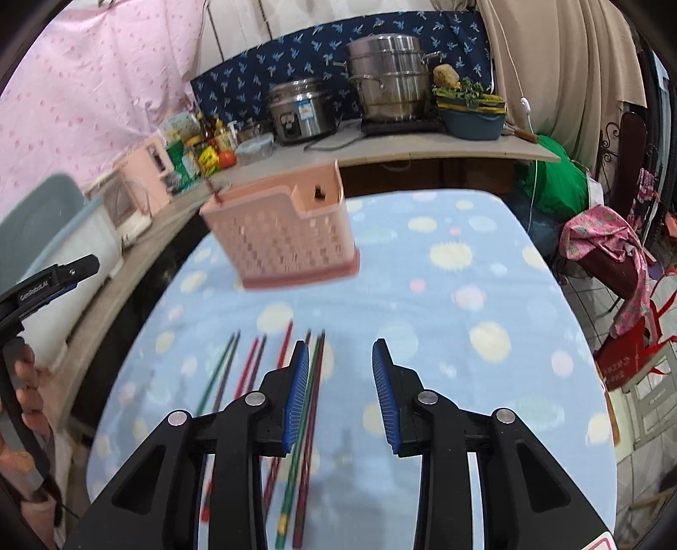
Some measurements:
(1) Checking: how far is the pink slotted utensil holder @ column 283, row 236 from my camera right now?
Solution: 32 centimeters
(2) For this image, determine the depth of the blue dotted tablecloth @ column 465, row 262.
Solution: 33 centimeters
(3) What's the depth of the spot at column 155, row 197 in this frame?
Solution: 67 centimeters
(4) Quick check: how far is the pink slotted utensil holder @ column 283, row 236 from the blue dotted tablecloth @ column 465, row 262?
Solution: 25 centimeters
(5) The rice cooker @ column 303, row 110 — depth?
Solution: 81 centimeters
